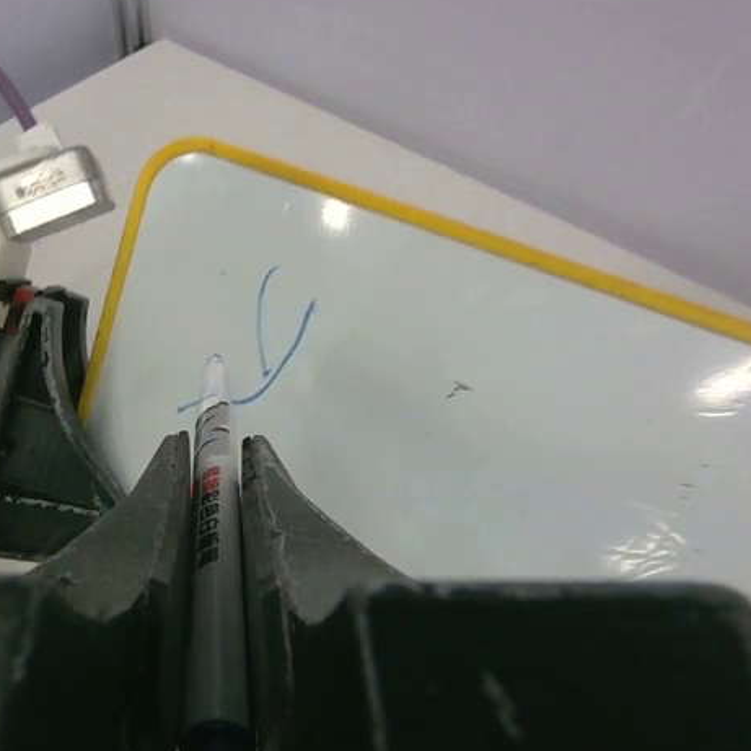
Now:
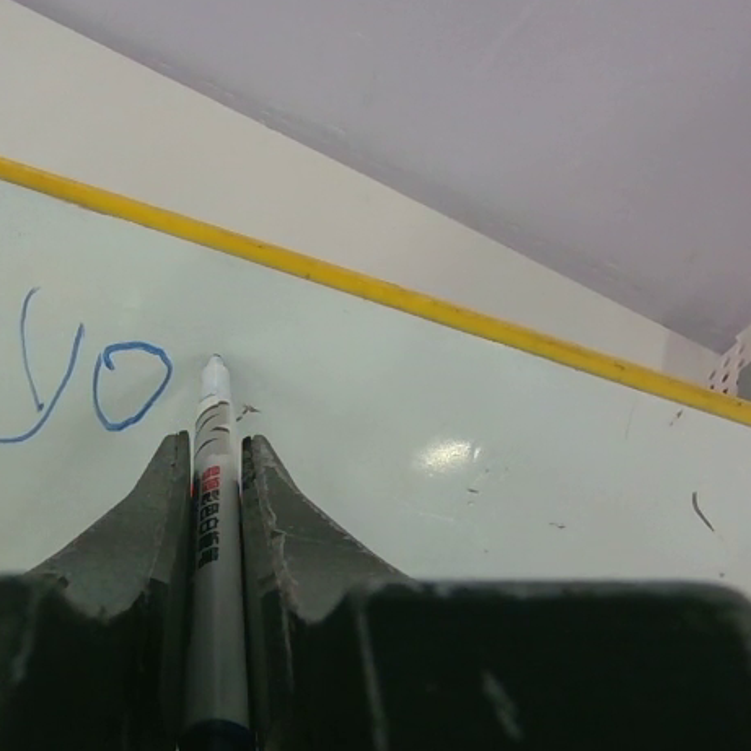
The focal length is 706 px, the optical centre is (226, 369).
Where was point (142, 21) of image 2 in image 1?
[350, 87]
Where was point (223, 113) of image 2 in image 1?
[422, 170]
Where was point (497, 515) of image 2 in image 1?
[719, 513]
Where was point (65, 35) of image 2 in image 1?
[278, 100]
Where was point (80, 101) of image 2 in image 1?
[288, 157]
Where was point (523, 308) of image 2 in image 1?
hidden
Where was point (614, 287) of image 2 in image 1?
out of view
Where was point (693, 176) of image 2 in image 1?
out of view
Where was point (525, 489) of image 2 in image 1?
out of view
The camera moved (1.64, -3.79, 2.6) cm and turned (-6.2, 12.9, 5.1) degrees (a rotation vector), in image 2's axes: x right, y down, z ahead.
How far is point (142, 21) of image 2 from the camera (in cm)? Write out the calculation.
Match in image 1: (350, 87)
Lens distortion: small
With the camera's turn undone = (350, 87) rotated by (6.2, -12.9, -5.1) degrees = (162, -6)
Disparity in y = -6 − 21 = -27 px
Pixels from centre = -6 − 369 = -375 px
Depth = (focal length × move down − pixels from centre × move ahead) ÷ disparity = (706 × (-3.79) − (-375) × 2.6) ÷ (-27) = (-2675.74 − (-975)) ÷ (-27) = -1700.74 ÷ (-27) = 63.0 cm
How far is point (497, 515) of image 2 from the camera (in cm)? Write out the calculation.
Match in image 1: (719, 513)
Lens distortion: small
With the camera's turn undone = (719, 513) rotated by (6.2, -12.9, -5.1) degrees = (513, 391)
Disparity in y = 391 − 515 = -124 px
Pixels from centre = 391 − 369 = 22 px
Depth = (focal length × move down − pixels from centre × move ahead) ÷ disparity = (706 × (-3.79) − 22 × 2.6) ÷ (-124) = (-2675.74 − 57.2) ÷ (-124) = -2732.94 ÷ (-124) = 22.0 cm
